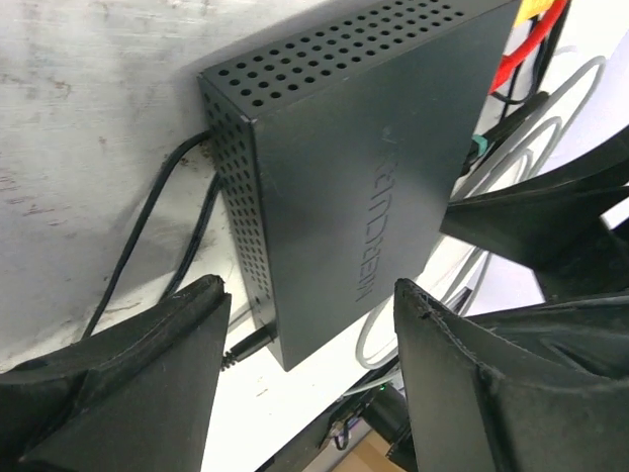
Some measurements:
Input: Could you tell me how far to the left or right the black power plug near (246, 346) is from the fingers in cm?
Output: 3cm left to line up with the black power plug near (246, 346).
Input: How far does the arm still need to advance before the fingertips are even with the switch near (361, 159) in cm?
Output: 2cm from the fingertips.
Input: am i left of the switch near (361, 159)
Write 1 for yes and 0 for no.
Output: 1
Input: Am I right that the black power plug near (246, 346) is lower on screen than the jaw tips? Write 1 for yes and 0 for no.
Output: 1.
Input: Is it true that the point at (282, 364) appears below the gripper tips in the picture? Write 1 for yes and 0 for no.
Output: 1.
